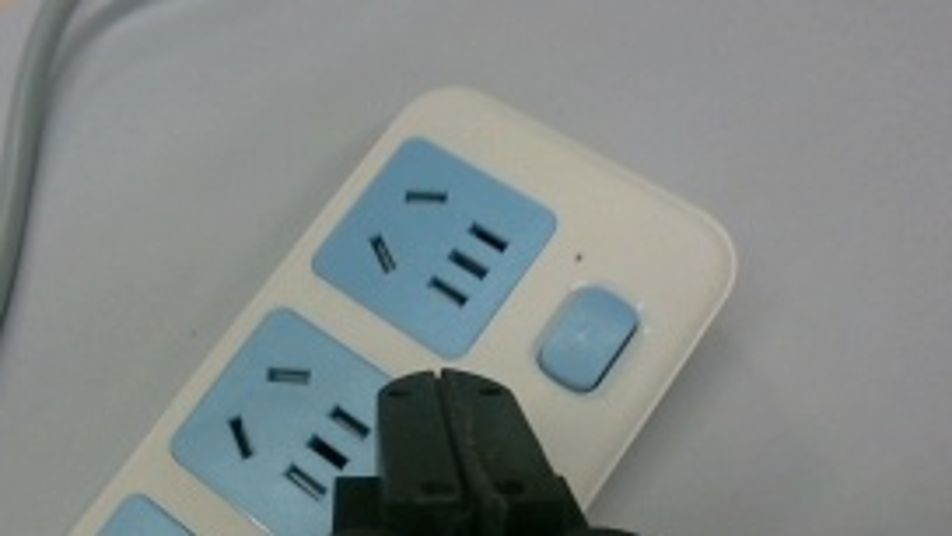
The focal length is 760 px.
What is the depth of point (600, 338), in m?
0.13
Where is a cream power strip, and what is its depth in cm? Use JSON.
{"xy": [614, 225], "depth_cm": 13.6}
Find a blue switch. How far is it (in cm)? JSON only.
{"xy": [586, 338], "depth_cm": 13.0}
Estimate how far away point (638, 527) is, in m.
0.15
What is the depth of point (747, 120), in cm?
17.3
